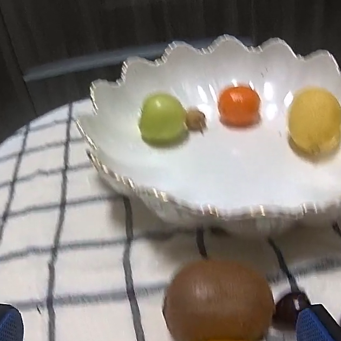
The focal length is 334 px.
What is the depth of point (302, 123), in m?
0.27
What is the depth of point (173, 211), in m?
0.20
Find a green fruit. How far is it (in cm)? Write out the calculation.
Position in the image: (161, 118)
Edge pixels: (159, 92), (165, 147)
Size in the image = √((165 - 159)² + (147 - 92)²) = 55 px
Actual size ≈ 5.5 cm
Distance = focal length × actual size / size in the image = 334 × 5.5 / 55 = 33.4 cm
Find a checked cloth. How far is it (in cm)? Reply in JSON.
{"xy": [66, 255], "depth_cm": 25.8}
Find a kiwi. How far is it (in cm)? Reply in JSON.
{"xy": [217, 302], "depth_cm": 16.6}
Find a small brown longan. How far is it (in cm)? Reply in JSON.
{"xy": [195, 119], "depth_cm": 33.0}
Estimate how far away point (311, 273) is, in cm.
21.8
